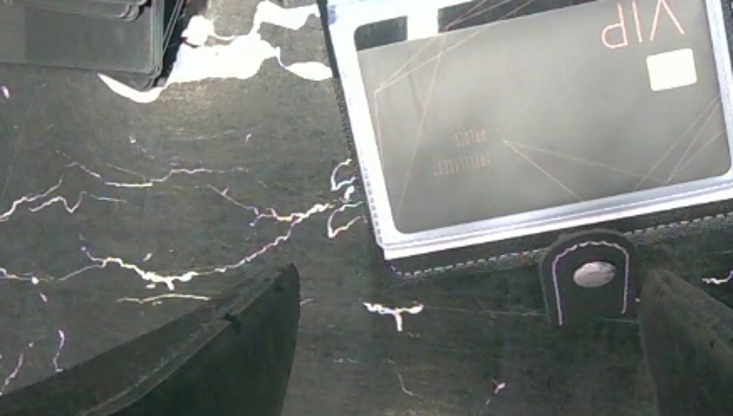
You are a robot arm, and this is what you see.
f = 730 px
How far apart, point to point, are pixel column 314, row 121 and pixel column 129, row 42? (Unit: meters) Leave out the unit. 0.050
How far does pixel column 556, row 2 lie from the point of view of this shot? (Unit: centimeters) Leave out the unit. 16.9
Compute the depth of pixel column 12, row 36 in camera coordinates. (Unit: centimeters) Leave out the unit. 20.1
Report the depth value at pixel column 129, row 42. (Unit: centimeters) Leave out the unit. 19.5
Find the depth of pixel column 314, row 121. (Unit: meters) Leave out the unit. 0.199
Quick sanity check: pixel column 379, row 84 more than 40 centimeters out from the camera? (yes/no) no
